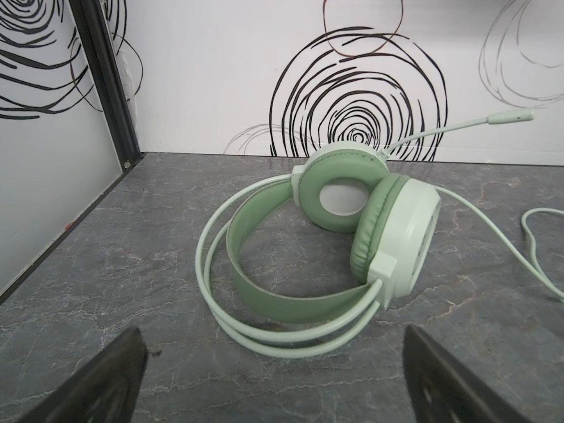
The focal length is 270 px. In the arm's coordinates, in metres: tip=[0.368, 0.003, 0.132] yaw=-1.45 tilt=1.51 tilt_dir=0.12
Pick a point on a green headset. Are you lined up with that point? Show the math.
Green headset: pixel (344, 188)
Going straight down, the gripper lands: below the image
Error right in the image ≈ 0.078 m
Error up in the image ≈ 0.193 m
Image right, in the arm's axes = (cos(yaw), sin(yaw)) = (cos(-1.45), sin(-1.45)) = (0.121, -0.993)
Image up, in the arm's axes = (-sin(yaw), cos(yaw)) = (0.993, 0.121)
Move = error right × image right + error up × image up = 0.078 × (0.121, -0.993) + 0.193 × (0.993, 0.121) = (0.201, -0.054) m
Target = tip + move = (0.368, 0.003) + (0.201, -0.054) = (0.569, -0.051) m
Distance to move = √(0.201² + (-0.054)²) = 0.208 m
Lined up (within 0.02 m)? 0.208 ≥ 0.02, so no
